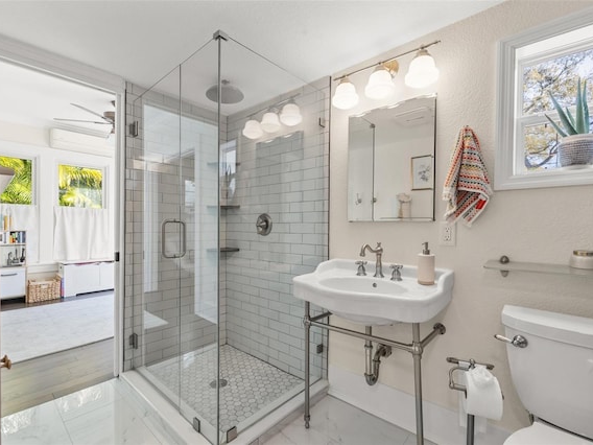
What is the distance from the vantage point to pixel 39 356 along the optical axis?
2655 mm

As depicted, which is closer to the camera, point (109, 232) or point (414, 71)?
point (414, 71)

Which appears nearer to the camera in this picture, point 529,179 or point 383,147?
point 529,179

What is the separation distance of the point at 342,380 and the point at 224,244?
1.23m

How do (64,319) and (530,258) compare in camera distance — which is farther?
(64,319)

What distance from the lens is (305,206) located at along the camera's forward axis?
2151 millimetres

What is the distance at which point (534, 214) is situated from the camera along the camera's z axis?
138 centimetres

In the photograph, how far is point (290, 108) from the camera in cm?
210

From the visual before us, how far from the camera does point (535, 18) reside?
138 cm

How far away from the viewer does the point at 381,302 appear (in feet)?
4.46

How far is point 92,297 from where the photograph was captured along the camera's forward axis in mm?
4726

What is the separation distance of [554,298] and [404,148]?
105cm

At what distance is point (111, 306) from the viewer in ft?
13.8

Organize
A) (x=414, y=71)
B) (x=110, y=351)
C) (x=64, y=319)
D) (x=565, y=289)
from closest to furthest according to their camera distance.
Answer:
(x=565, y=289) → (x=414, y=71) → (x=110, y=351) → (x=64, y=319)

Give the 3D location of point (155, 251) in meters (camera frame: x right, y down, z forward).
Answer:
(-1.04, 0.21, 2.22)

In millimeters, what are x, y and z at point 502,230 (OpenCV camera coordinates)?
(1028, 39, 1461)

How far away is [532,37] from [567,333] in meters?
1.33

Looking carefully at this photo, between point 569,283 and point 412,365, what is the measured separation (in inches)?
35.2

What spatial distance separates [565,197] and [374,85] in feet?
3.67

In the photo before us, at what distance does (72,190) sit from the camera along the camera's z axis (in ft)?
16.3

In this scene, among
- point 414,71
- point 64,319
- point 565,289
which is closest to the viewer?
point 565,289

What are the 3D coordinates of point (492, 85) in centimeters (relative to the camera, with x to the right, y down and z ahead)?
(100, -70, 149)

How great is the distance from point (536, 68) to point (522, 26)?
0.21m
